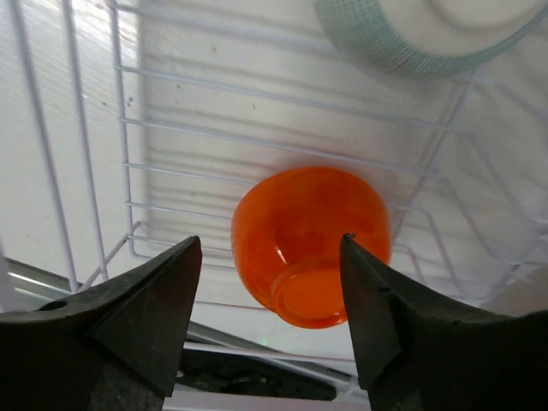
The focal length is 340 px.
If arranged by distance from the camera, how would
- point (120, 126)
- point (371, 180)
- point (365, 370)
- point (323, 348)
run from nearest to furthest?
point (365, 370) < point (120, 126) < point (371, 180) < point (323, 348)

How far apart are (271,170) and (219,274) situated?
11.1 cm

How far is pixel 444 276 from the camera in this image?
0.980ft

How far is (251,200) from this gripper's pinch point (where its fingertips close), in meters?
0.06

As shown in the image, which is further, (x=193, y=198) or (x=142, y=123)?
(x=193, y=198)

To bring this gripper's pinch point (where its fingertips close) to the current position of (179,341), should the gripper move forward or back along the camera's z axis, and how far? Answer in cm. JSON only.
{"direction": "back", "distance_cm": 2.8}

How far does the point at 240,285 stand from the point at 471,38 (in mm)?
246

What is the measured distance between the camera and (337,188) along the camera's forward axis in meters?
0.20

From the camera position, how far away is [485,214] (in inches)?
10.27

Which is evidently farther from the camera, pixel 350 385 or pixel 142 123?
pixel 350 385

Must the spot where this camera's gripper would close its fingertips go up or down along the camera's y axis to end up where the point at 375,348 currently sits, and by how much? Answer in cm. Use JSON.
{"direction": "down", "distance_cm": 2.2}

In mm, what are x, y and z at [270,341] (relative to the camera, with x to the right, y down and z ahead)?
(-11, 143, 349)

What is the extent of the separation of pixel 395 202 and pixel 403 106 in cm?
7.3

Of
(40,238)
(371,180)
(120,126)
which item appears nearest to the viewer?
(120,126)

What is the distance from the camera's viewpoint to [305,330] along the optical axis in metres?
0.34

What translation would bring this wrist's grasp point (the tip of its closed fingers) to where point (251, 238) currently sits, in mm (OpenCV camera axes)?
(-12, 2, 45)

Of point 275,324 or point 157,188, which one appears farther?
point 275,324

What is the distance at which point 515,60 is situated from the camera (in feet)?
0.65

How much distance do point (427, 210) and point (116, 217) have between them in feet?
0.78

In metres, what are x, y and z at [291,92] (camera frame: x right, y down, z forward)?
(0.007, -0.068, 0.206)

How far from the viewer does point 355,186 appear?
204 mm

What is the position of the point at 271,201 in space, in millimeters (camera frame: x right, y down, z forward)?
(-5, -1, 192)

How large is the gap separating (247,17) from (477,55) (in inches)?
4.59

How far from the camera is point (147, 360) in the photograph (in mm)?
93

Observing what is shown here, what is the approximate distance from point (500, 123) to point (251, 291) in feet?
0.64

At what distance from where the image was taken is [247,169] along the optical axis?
235 mm

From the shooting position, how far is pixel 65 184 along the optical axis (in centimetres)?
23.9
